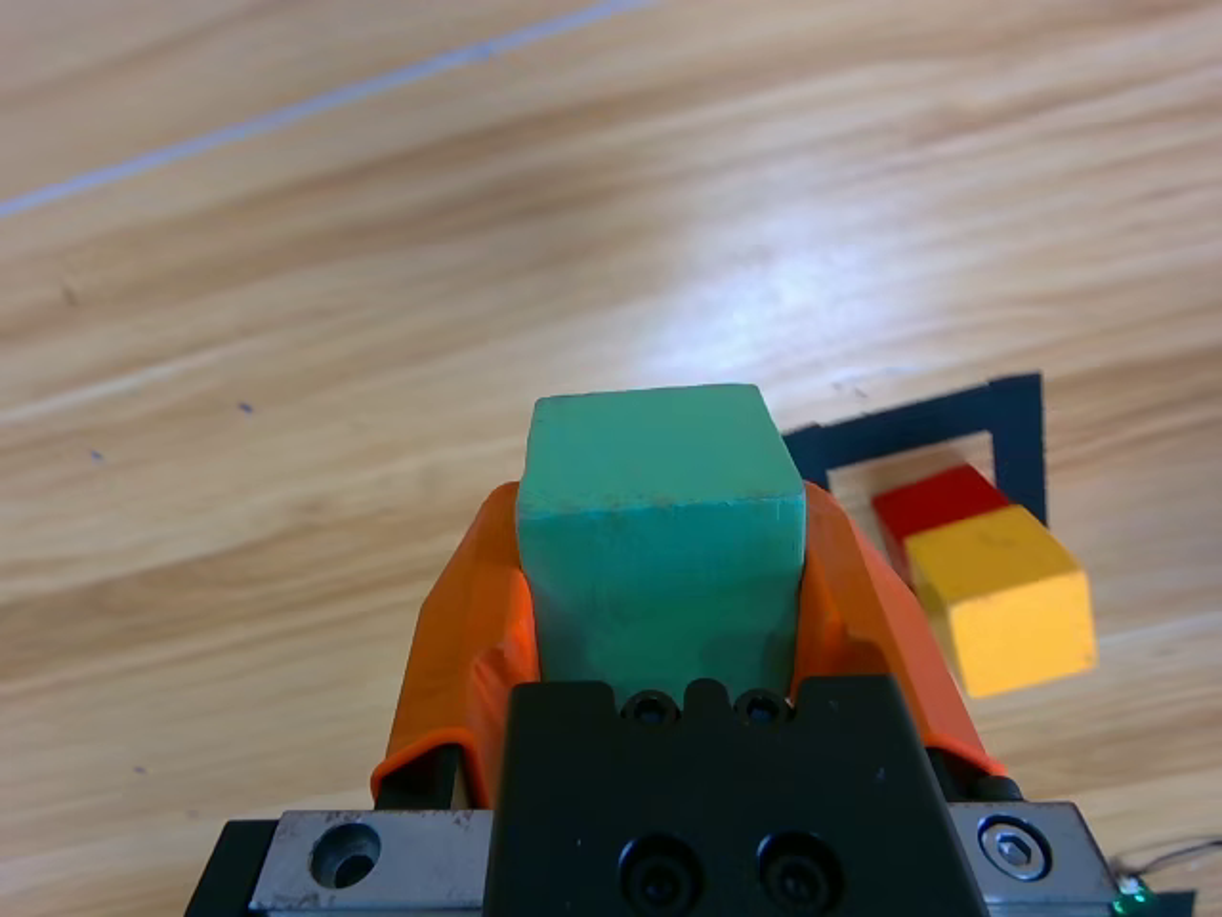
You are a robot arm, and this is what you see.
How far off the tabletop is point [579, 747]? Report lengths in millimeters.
212 mm.
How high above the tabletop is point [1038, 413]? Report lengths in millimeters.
0 mm.
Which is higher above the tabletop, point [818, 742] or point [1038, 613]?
Point [818, 742].
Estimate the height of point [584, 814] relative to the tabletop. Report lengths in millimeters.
219 mm.
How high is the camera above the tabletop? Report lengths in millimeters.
267 mm.
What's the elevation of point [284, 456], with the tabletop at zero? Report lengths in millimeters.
0 mm.
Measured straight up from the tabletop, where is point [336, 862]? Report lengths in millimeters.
215 mm.
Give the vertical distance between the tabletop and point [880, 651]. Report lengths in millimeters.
192 mm.
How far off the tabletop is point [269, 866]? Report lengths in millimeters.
217 mm.
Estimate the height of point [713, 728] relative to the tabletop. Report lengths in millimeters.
210 mm.
